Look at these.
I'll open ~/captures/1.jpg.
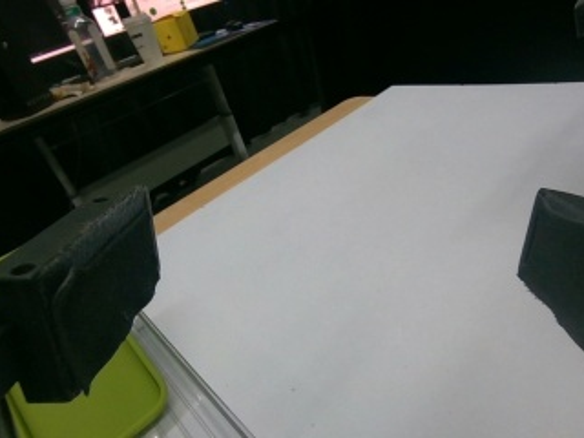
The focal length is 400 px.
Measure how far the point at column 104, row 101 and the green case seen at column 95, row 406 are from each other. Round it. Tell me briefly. Roughly 101 cm in a straight line.
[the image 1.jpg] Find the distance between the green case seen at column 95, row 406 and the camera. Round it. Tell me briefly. About 24 cm.
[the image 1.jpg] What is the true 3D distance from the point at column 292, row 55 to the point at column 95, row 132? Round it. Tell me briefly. Best guess: 137 cm.
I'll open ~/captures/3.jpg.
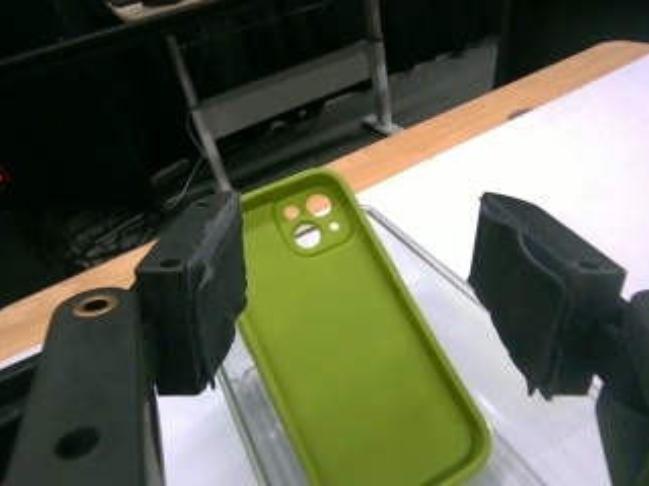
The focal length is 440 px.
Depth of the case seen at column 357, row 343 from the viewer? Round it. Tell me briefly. Roughly 20 cm from the viewpoint.
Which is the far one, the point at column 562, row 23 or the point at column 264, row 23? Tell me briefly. The point at column 264, row 23.
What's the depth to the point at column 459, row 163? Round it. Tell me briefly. Roughly 38 cm.
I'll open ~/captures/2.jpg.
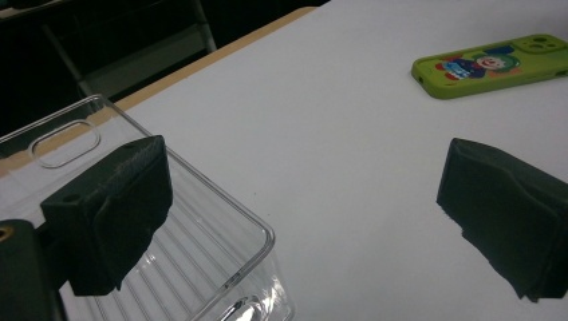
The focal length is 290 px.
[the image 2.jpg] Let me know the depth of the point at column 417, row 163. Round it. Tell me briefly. Looks like 24 cm.
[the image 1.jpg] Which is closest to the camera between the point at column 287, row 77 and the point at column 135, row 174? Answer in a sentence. The point at column 135, row 174 is nearer.
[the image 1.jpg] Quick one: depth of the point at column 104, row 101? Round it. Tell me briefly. Around 108 cm.
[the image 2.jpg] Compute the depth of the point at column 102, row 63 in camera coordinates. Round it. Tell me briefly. Estimated at 155 cm.
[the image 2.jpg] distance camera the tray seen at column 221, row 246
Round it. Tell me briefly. Depth: 21 cm.
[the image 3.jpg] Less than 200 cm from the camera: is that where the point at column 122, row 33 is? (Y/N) Y
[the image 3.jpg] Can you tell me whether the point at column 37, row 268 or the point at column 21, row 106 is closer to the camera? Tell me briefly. The point at column 37, row 268, it seems.
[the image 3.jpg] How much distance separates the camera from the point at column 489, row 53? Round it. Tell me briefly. Close to 238 cm.
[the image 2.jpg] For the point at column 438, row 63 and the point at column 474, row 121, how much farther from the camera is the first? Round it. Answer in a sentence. The point at column 438, row 63 is farther by 6 cm.
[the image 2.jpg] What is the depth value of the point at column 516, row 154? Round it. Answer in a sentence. It's 23 cm away.
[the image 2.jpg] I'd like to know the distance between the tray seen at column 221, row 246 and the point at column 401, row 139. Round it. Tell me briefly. Somewhere around 18 cm.
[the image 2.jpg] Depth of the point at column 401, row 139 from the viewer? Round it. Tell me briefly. About 26 cm.
